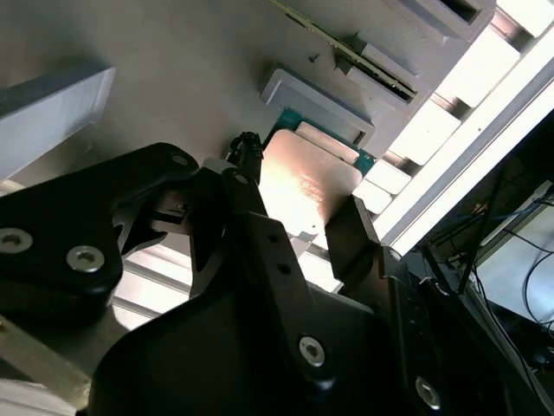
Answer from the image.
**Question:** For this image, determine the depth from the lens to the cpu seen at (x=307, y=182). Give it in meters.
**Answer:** Estimated at 0.148 meters.

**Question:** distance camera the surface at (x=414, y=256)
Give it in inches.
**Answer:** 47.0 inches, roughly.

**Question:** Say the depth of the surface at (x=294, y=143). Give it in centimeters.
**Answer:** I'd estimate 13.8 centimeters.

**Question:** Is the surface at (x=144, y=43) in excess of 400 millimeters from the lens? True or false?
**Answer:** False

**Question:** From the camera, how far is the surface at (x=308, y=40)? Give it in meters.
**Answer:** Maybe 0.158 meters.

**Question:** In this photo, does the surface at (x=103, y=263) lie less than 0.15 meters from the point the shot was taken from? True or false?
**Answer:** True

